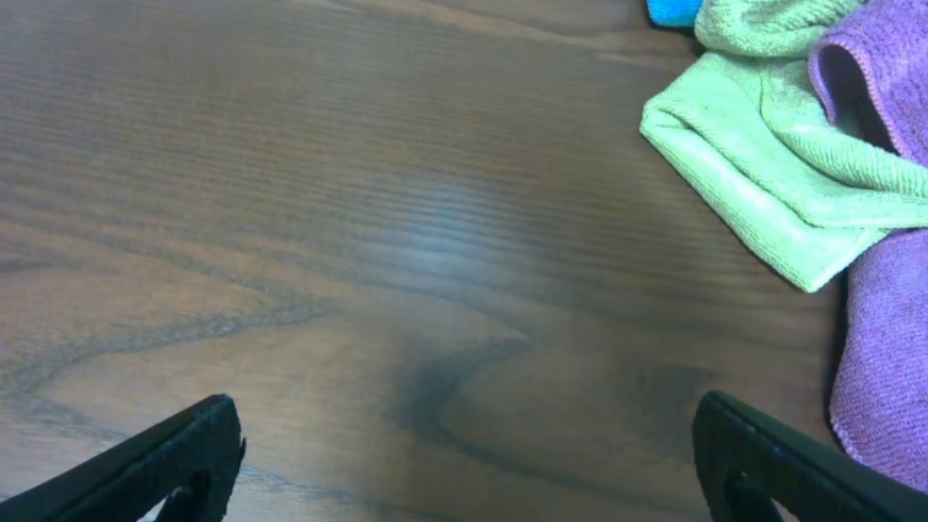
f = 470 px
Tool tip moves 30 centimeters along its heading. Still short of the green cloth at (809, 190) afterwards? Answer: No
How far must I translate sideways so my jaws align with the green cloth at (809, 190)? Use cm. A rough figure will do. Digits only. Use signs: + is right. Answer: 15
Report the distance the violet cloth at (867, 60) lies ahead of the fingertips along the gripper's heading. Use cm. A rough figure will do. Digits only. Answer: 15
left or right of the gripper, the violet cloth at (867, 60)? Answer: right
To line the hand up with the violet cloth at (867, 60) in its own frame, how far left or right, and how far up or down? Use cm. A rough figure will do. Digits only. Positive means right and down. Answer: 18, -7
